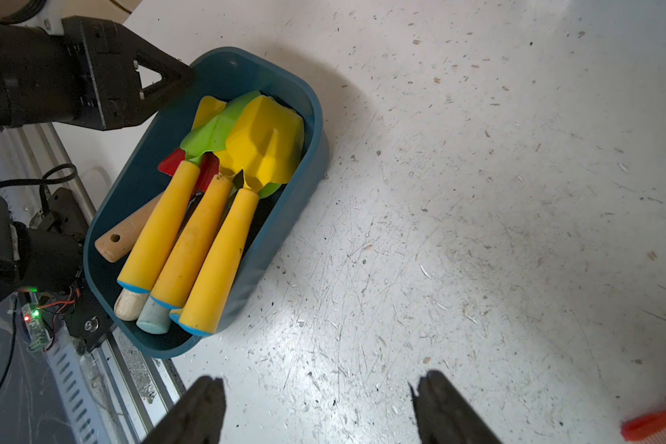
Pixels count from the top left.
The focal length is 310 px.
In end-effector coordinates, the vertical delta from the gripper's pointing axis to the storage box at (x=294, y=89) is six centimetres up.
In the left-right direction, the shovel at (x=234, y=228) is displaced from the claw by six centimetres to the left.
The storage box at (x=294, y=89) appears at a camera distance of twenty-six centimetres.
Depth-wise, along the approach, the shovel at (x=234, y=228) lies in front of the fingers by fifteen centimetres.
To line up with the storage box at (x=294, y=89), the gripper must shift left.
